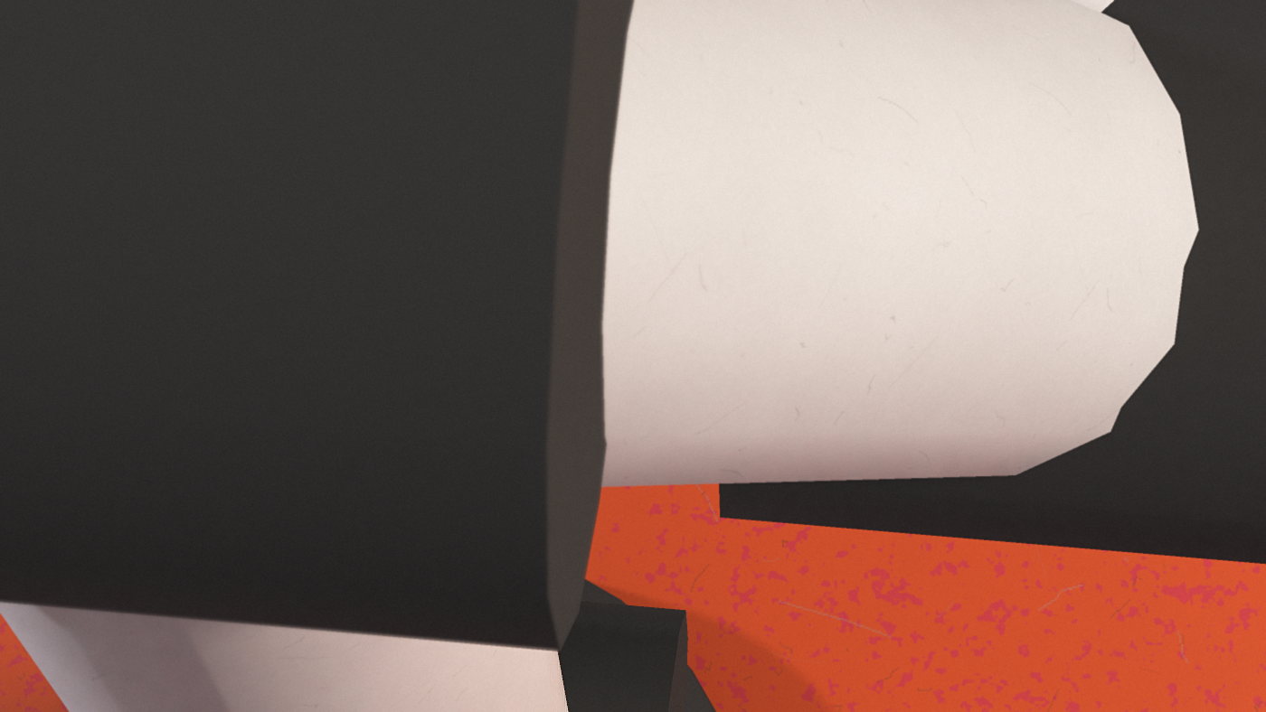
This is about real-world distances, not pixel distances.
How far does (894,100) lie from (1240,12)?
0.271ft

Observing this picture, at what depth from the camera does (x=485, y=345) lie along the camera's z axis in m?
0.282

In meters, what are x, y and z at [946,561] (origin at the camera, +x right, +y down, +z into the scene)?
(0.069, 0.046, 0.736)

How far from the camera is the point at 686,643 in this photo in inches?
23.93

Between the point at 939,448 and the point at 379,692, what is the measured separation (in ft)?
0.250

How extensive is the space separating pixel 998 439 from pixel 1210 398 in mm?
32

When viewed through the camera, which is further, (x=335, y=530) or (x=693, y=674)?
(x=693, y=674)

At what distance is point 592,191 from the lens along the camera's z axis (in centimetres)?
31.1

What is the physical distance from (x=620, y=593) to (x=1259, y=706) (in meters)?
0.143

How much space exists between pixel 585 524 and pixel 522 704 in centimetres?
13.0

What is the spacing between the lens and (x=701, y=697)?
2.310ft

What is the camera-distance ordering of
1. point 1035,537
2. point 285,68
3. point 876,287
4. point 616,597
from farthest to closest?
point 616,597, point 1035,537, point 876,287, point 285,68

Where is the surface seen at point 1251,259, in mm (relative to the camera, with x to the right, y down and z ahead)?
(80, -12, 428)

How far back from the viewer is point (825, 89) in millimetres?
365

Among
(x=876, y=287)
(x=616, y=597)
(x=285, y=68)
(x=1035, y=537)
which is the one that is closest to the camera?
(x=285, y=68)

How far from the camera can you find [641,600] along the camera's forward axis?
73.9 cm

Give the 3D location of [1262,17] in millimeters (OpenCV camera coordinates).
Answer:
(83, -45, 439)

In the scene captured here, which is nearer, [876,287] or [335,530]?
[335,530]

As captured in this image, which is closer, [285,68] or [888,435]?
[285,68]

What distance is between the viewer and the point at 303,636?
0.369 m

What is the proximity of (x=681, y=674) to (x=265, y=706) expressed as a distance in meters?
0.214

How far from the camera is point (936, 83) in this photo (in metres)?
0.384

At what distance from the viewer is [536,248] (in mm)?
278
